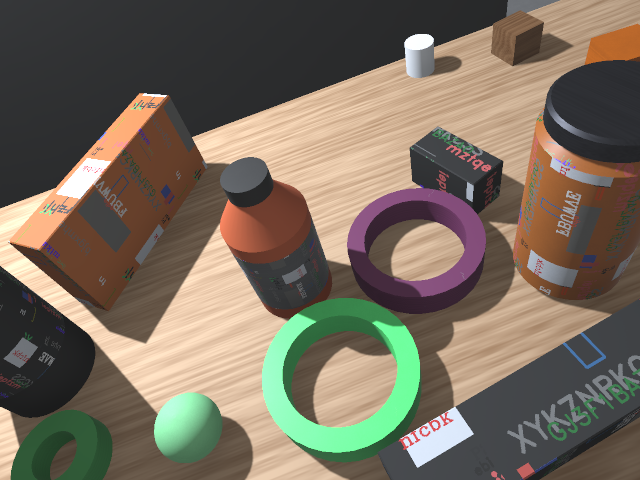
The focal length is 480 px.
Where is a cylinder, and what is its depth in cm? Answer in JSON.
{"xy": [419, 55], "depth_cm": 49.6}
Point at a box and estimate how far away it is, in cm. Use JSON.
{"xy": [114, 203], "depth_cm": 39.5}
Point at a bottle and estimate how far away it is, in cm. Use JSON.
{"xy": [273, 239], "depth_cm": 29.7}
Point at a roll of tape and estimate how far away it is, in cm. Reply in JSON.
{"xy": [56, 437], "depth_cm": 33.5}
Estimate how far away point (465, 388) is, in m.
0.31
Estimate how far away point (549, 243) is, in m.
0.29
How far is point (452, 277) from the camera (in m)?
0.33
